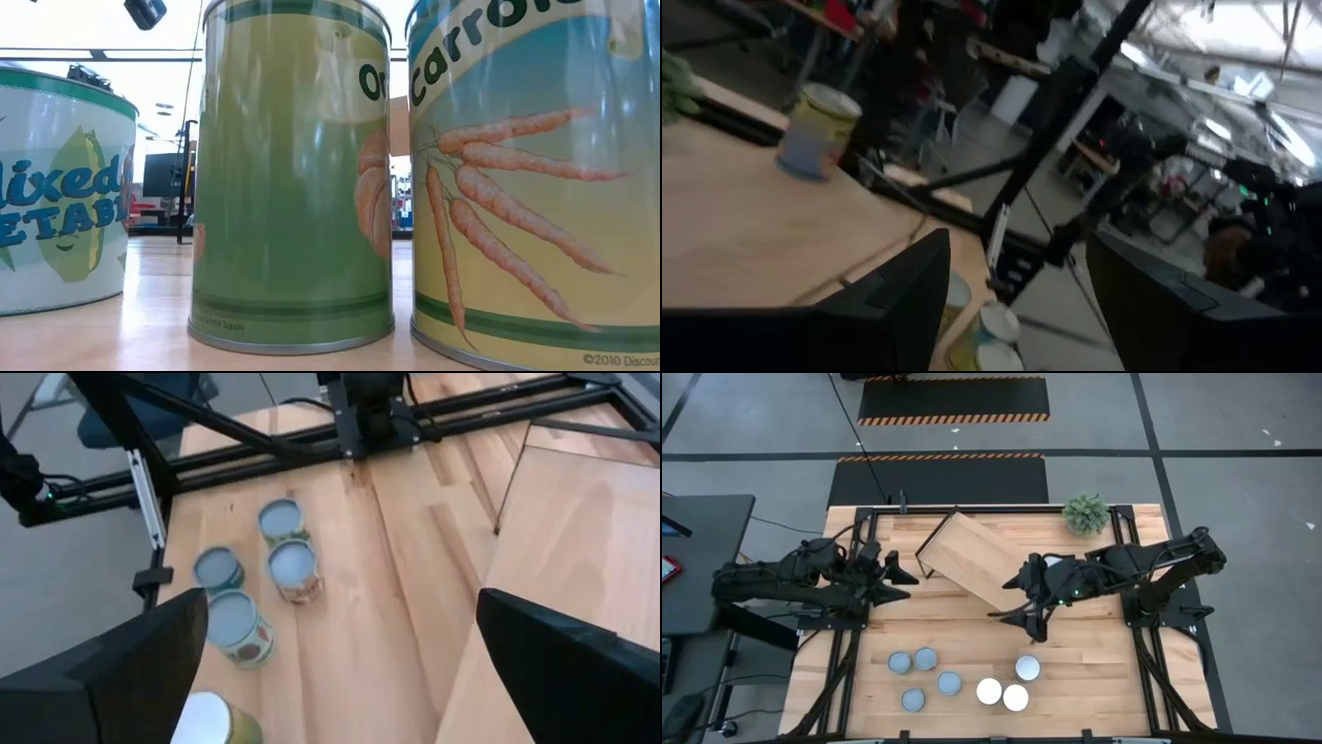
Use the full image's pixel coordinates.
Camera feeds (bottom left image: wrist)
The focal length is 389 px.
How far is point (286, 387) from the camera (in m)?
1.940
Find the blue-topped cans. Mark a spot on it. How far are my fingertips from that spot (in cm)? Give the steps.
Where the fingertips would meet: pixel (350, 602), depth ≈ 10.9 cm
Blue-topped cans: pixel (291, 564), depth ≈ 47.3 cm
Ahead = object depth − fingertip depth = 47.3 − 10.9 = 36.4 cm
Right of the fingertips ≈ -3.8 cm
Down from the fingertips ≈ 1.6 cm
Distance = √(ahead² + right² + down²) = √(36.4² + (-3.8)² + 1.6²) = 36.6 cm
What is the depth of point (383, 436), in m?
0.610
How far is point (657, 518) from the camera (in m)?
0.322
